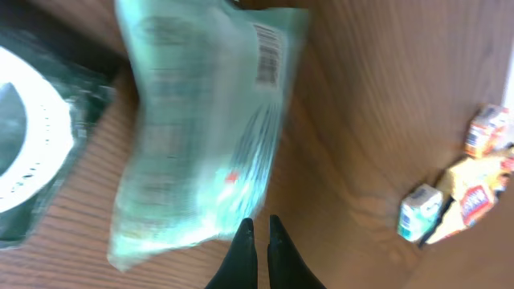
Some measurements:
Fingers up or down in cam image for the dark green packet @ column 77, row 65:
up
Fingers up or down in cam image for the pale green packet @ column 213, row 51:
up
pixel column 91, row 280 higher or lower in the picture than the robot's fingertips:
lower
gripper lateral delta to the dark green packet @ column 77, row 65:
2.6 in to the left
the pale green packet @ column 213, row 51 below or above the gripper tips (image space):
above
